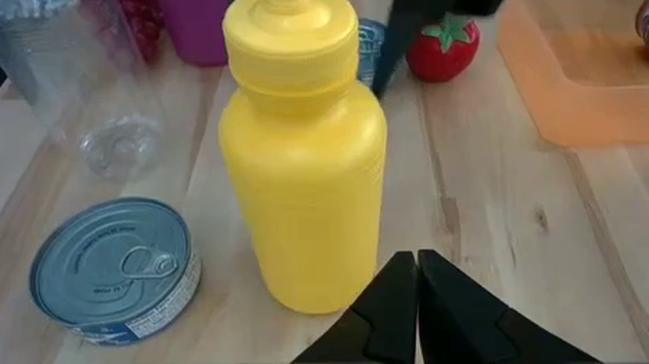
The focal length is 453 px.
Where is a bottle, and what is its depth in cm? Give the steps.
Position in the image: (304, 147)
Edges: (219, 133), (387, 133)
Size in pixels = 387 - 219 = 168 px
Real size ≈ 6.8 cm
Distance from the camera = focal length · real size / size in pixels = 453 · 6.8 / 168 = 18.3 cm
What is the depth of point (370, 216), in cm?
21.9
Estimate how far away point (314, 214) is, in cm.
19.0
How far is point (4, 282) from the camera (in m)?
0.28
